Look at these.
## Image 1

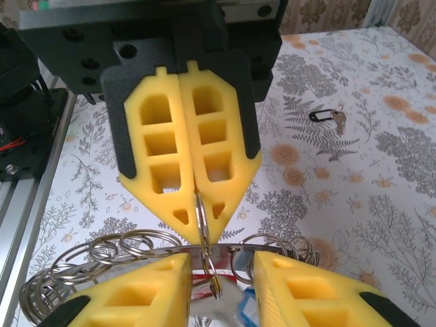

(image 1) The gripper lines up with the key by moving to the right.
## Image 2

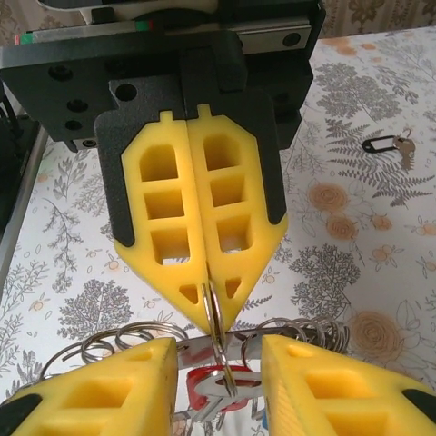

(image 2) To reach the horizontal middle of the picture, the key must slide left.
